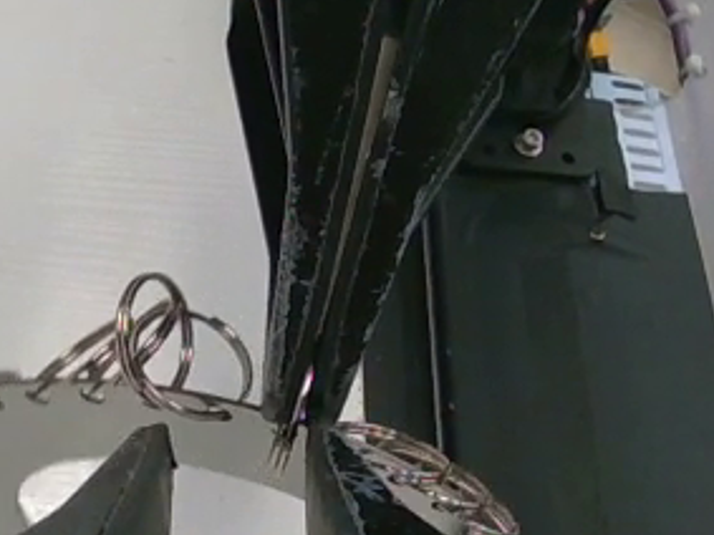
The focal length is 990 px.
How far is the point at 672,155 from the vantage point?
0.525 metres

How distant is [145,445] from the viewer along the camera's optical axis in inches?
5.23

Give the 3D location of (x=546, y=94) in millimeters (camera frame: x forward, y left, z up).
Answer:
(503, -91, 84)

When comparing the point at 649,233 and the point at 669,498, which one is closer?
the point at 669,498

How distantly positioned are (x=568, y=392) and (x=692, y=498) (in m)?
0.067

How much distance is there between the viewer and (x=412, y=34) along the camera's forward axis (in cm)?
13.8

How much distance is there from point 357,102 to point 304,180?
0.013 metres

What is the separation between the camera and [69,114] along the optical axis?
1.476 feet

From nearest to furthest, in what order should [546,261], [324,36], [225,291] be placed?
[324,36] → [225,291] → [546,261]

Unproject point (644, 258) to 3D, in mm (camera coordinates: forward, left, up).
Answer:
(485, -134, 3)

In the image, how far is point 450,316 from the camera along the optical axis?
0.446 m

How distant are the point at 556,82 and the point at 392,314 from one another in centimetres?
15.0

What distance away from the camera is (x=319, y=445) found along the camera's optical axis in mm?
136

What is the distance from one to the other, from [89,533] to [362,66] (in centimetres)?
7.4

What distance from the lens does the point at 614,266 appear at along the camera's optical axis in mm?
479

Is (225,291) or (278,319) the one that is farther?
(225,291)

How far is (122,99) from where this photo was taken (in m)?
0.461

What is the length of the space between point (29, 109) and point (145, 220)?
0.078 m

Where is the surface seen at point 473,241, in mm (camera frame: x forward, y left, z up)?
(468, -52, 12)

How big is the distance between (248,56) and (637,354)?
32.0cm

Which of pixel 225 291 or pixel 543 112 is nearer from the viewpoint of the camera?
pixel 225 291

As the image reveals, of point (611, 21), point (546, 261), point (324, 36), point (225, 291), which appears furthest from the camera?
point (611, 21)

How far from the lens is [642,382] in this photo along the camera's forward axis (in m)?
0.451
